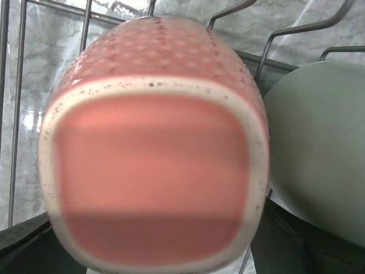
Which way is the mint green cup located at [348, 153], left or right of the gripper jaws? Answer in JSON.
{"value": "right"}
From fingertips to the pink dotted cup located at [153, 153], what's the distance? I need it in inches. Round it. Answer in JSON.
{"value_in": 3}
